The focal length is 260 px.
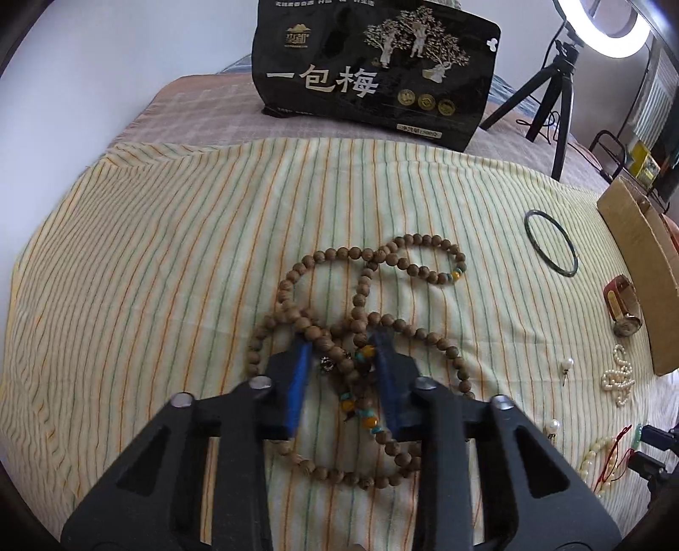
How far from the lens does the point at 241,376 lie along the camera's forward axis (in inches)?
4.06

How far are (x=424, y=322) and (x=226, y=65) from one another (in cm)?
74.3

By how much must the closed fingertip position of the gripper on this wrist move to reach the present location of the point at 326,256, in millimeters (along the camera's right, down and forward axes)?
(-7, -40, 10)

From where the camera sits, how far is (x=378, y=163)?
19.3cm

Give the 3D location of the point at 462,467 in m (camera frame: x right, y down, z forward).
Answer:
(0.027, 0.045, 0.040)

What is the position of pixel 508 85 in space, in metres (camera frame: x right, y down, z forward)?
(0.701, -0.757, 0.720)

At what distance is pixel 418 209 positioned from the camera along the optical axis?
170mm

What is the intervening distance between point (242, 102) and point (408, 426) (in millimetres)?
351

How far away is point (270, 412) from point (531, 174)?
310 mm

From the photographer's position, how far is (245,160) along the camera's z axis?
18.4 cm

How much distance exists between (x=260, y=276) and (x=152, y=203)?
0.112m

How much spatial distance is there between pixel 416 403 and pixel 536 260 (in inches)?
6.25

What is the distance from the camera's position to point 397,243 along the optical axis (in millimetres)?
151

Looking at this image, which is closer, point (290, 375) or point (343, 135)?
point (290, 375)

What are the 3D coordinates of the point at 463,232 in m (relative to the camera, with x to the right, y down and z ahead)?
(0.083, -0.023, 0.163)

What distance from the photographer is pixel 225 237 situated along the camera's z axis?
14.3cm

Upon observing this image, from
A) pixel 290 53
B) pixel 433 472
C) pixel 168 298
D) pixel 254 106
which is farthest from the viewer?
pixel 254 106

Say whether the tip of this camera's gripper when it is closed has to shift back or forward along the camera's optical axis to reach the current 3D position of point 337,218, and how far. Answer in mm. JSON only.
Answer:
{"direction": "forward", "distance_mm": 28}

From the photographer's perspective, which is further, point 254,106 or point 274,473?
point 254,106

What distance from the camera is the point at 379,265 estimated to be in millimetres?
142

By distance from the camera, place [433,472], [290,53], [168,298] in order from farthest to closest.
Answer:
[290,53]
[168,298]
[433,472]

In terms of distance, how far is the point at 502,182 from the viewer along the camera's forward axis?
20.5 cm

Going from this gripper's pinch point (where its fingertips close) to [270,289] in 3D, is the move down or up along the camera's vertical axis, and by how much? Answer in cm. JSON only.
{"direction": "up", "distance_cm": 2.3}

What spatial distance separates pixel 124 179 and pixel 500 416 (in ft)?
0.967

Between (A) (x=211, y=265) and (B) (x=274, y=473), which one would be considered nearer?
(B) (x=274, y=473)

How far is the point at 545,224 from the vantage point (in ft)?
0.601

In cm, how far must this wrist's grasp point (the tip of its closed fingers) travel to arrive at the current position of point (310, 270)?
3.7
